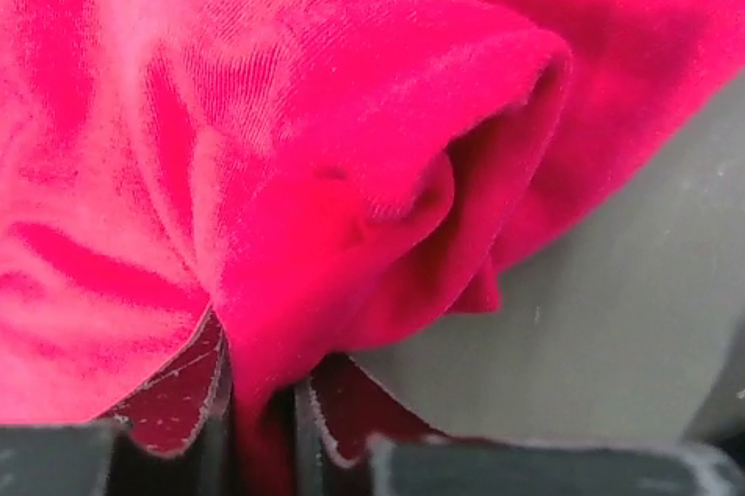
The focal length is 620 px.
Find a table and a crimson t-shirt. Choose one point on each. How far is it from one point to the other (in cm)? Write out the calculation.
Table: pixel (661, 296), depth ≈ 11.2 cm
Crimson t-shirt: pixel (176, 108), depth ≈ 11.1 cm
Offset across the image ≈ 9.6 cm
Depth offset = 11.2 - 11.1 = 0.1 cm
Total distance = sqrt(offset across the image^2 + depth offset^2) = sqrt(9.6^2 + 0.1^2) = 9.6 cm
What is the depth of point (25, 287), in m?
0.165
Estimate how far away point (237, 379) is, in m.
0.091
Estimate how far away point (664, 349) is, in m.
0.114
